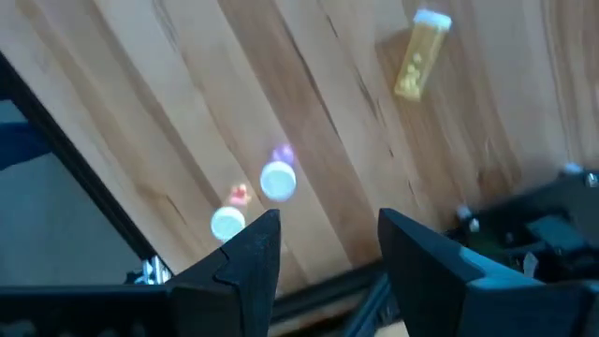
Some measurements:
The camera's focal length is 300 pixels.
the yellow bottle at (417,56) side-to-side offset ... Right: 3.4 inches.
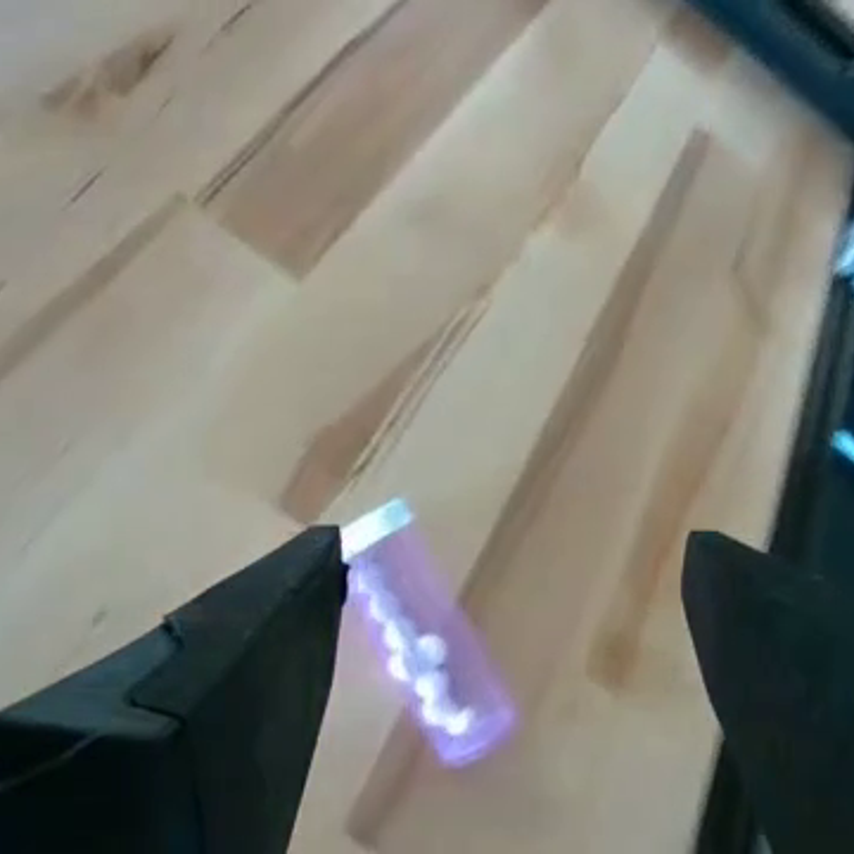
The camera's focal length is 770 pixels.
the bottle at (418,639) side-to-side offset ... Left: 0.8 inches.
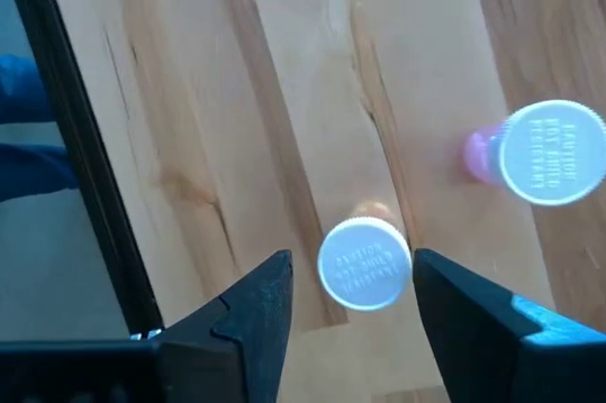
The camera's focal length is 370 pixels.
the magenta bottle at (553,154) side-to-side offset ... Right: 1.8 inches.
